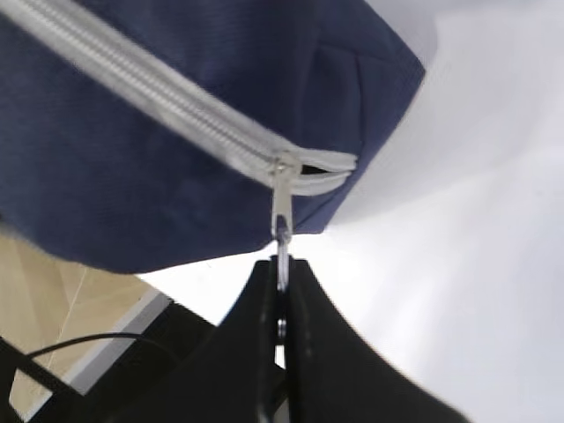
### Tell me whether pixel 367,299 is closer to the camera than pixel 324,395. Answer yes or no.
no

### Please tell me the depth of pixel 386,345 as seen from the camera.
31.0 cm

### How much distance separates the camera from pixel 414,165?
29.9 cm

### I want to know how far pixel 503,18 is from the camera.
28.0 cm

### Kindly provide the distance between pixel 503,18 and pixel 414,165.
10.8 cm

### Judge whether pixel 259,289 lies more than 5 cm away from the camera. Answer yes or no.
yes

